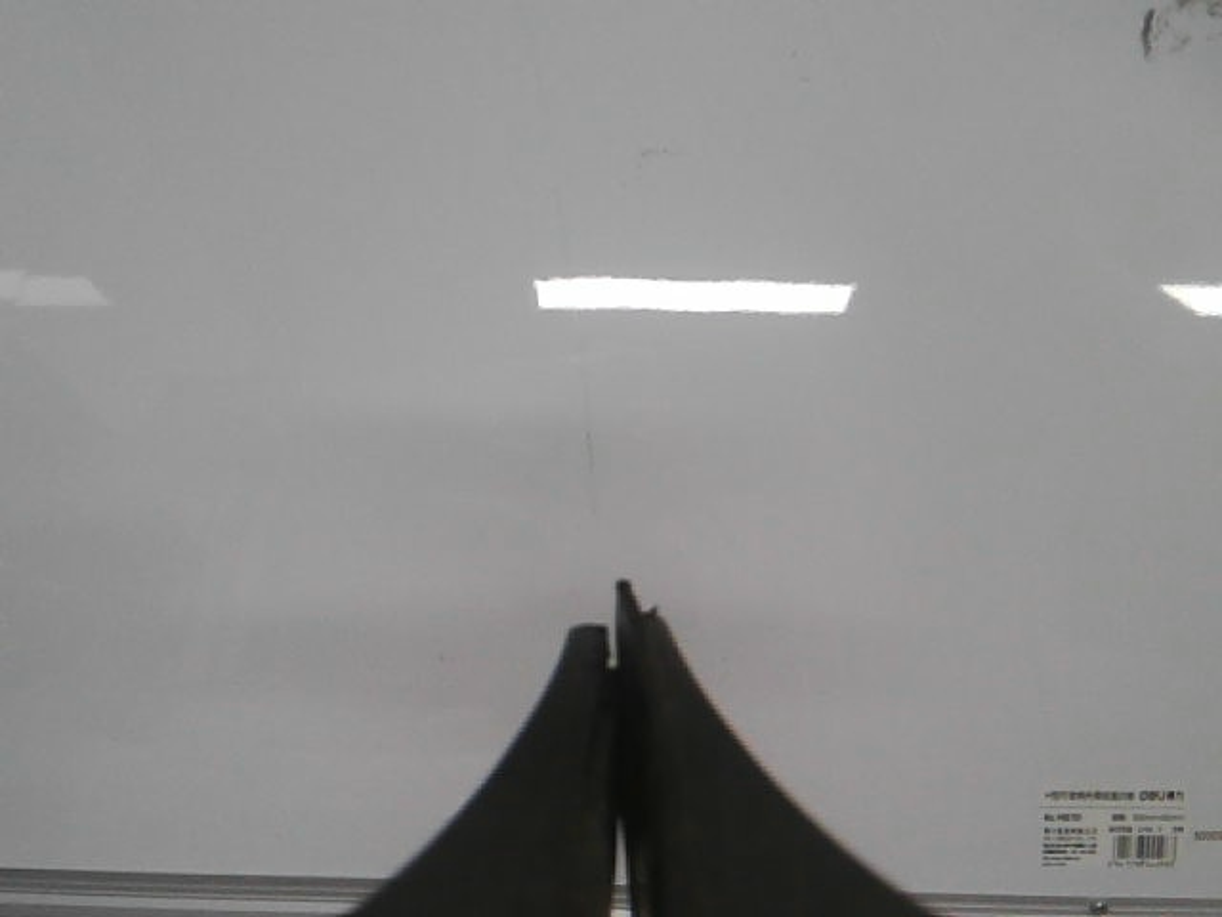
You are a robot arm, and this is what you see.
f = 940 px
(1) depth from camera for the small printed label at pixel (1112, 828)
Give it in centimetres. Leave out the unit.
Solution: 32.6
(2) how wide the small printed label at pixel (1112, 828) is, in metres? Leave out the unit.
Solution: 0.028
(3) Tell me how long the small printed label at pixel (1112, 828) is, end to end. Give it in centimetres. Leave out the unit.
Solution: 5.1
